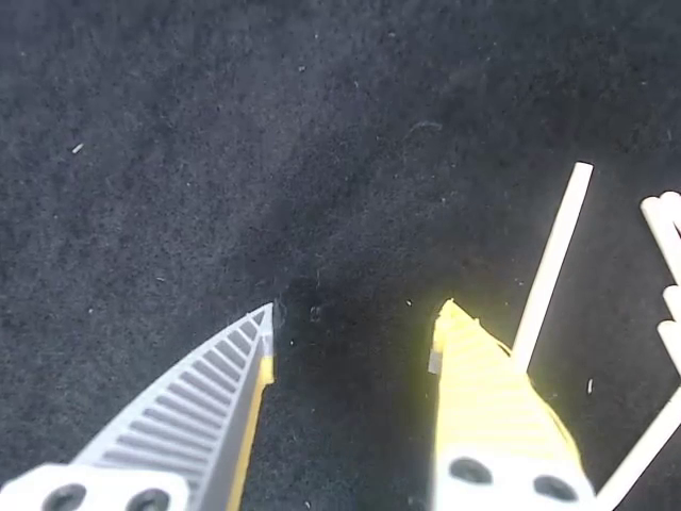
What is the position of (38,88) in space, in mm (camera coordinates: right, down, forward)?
(-77, -42, 129)

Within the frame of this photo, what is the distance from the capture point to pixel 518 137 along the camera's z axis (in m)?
0.139

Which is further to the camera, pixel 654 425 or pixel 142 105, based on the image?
pixel 654 425

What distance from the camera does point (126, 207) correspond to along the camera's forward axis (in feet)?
0.440

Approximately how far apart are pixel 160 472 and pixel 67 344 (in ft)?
0.282

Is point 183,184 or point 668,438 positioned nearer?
point 183,184

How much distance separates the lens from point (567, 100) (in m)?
0.139

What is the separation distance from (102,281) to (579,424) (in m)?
0.150

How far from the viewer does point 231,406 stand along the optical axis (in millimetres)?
87

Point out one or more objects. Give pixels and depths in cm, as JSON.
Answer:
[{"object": "single stick", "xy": [552, 256], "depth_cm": 14.4}]

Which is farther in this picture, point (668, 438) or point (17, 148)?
point (668, 438)

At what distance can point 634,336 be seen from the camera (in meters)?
0.150

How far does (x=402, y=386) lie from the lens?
0.147 metres

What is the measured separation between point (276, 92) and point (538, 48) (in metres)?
0.075

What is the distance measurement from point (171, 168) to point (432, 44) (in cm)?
7.9

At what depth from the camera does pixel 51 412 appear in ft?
0.463

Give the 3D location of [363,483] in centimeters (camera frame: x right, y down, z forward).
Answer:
(1.1, 7.3, 15.0)

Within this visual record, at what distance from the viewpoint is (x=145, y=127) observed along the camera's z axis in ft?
0.431
